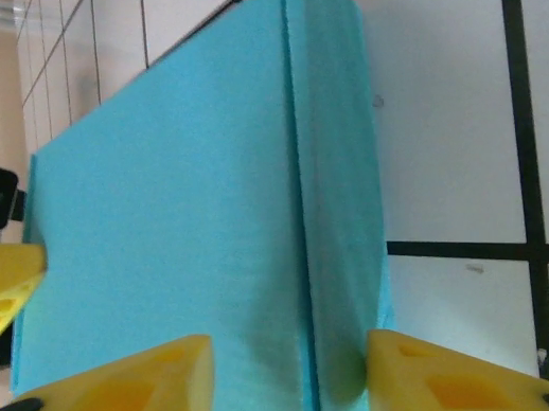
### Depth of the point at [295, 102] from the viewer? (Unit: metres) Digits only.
0.095

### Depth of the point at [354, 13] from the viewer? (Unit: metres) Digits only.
0.114

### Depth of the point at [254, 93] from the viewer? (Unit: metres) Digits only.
0.104

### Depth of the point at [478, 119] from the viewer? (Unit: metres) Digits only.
0.095

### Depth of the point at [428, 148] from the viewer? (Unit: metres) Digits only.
0.106

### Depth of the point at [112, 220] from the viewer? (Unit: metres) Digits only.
0.154

